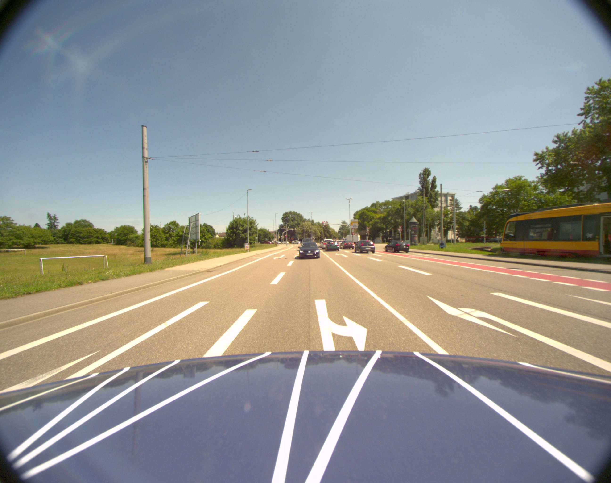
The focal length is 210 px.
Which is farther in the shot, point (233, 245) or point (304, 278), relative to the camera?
point (233, 245)

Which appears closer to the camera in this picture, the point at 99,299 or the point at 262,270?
the point at 99,299

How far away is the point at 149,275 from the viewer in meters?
11.2

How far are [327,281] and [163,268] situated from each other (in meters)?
10.4

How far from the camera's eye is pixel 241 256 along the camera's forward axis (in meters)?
23.1

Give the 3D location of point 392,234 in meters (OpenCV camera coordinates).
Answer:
(31.84, -3.60, 79.55)

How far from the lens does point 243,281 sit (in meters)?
9.50

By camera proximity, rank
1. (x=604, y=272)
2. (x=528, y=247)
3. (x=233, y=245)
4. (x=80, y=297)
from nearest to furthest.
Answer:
(x=80, y=297) → (x=604, y=272) → (x=528, y=247) → (x=233, y=245)

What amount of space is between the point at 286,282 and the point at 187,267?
28.3ft

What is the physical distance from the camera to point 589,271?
9.87 m

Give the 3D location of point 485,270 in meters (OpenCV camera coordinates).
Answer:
(8.95, 1.31, 10.74)

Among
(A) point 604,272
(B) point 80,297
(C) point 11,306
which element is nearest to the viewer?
(C) point 11,306

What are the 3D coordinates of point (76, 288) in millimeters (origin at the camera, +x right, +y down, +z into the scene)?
(-8534, 1655, 7968)

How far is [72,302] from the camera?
20.7 feet

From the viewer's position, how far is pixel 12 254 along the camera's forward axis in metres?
64.4

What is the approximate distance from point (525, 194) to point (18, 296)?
3418 inches

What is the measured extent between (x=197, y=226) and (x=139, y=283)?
89.1 ft

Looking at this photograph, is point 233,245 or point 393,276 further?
point 233,245

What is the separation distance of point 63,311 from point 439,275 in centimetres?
1239

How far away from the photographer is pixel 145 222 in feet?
46.1

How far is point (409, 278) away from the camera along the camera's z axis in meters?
8.57

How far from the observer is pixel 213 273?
12.8 meters

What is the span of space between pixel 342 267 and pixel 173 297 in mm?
8687
